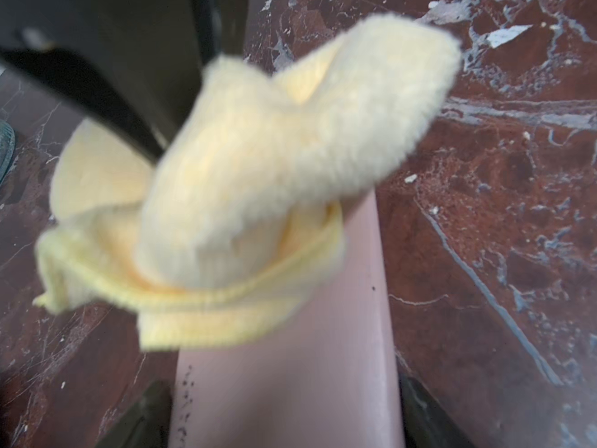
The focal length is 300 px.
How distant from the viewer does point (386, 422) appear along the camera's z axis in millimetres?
85

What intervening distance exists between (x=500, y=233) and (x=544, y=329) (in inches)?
1.29

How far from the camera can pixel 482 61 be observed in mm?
145

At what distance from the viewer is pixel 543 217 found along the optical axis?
0.113 metres

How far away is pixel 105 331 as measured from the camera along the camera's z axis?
0.558 ft

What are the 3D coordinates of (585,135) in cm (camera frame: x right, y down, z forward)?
(10.6, -3.1, 11.8)

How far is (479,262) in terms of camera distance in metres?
0.115

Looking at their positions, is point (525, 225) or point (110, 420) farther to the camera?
point (110, 420)

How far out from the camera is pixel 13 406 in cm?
17.6

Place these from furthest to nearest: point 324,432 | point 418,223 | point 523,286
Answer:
point 418,223 > point 523,286 > point 324,432

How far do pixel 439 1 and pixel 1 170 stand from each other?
400 millimetres

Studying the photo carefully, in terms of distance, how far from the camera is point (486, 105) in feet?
0.448

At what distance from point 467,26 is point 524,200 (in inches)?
3.59

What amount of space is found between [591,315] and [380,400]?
0.236ft

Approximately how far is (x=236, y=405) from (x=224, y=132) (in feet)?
0.237

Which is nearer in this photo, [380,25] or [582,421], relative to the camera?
[380,25]

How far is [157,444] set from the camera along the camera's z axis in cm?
8.2

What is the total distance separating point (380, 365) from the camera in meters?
0.088

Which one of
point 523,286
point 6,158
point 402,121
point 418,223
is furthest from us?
point 6,158

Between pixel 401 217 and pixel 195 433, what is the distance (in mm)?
105

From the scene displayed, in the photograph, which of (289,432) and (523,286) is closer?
(289,432)

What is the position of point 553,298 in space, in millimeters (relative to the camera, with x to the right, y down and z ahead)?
(84, 23, 104)

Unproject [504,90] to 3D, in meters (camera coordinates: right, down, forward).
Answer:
(0.089, -0.054, 0.136)
